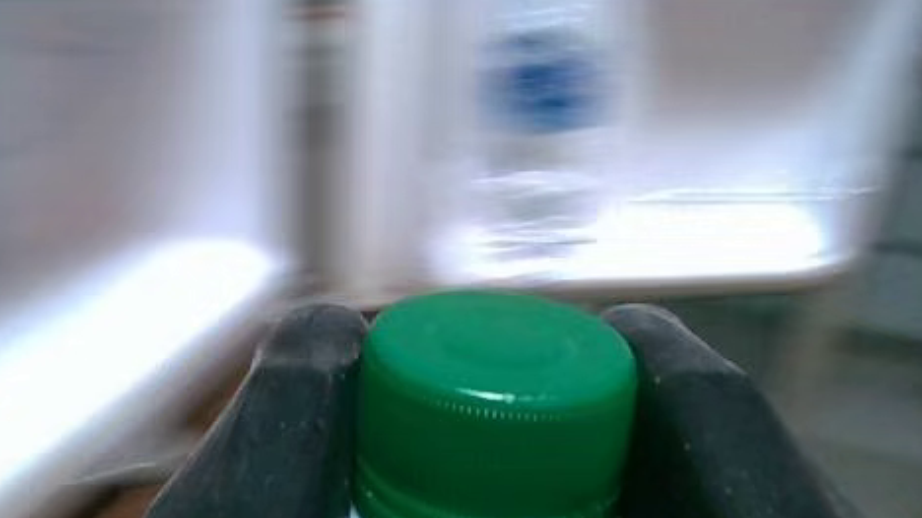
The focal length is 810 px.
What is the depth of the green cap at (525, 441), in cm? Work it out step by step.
Real span ≈ 2.5 cm
Edge pixels: (358, 425), (627, 452)
Span in pixels = sqrt((627 - 358)^2 + (452 - 425)^2) = 270 px
Depth = focal length * real span / span in pixels = 810 * 2.5 / 270 = 7.5 cm
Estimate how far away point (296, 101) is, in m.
0.52
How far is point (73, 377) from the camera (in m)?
0.42
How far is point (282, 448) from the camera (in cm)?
6.5
